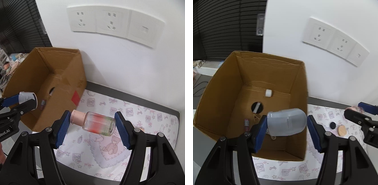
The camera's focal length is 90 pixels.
**Question:** Estimate the distance from the camera to the point at (x=122, y=51). In centimetres, please. Leave out the unit.
**Answer:** 23.8

**Question:** Depth estimate for the pink cap seen at (x=77, y=117), please. In centimetres, please. Leave out the unit.
**Answer:** 10.8

**Question:** Depth reading at the point at (x=148, y=136), in centimetres? Leave out the unit.
**Answer:** 6.5

**Question:** Depth estimate for the point at (x=119, y=67), please. In centimetres, please. Leave out the unit.
**Answer:** 30.2

